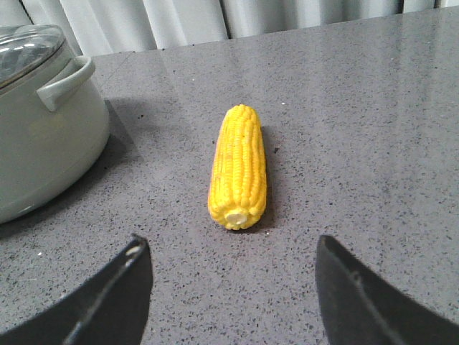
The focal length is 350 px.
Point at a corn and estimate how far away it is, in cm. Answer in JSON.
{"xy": [238, 167], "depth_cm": 30.3}
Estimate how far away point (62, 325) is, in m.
0.07
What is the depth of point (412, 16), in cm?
56.8
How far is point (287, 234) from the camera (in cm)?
29.5
